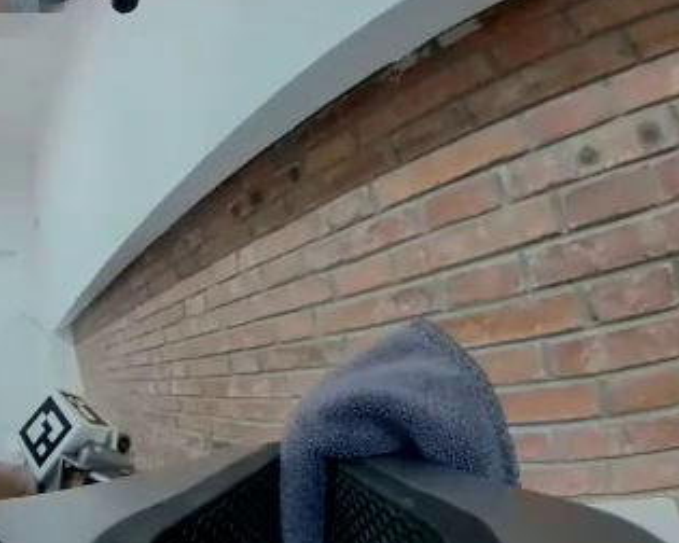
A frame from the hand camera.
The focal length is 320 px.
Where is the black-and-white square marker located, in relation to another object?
The black-and-white square marker is on a white cube-shaped object.
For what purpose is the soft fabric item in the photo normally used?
Wiping and cleaning surfaces
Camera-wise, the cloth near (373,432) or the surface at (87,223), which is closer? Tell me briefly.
The cloth near (373,432) is closer.
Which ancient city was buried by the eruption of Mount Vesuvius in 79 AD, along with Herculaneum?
Pompeii
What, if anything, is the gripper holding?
A grey-blue cloth
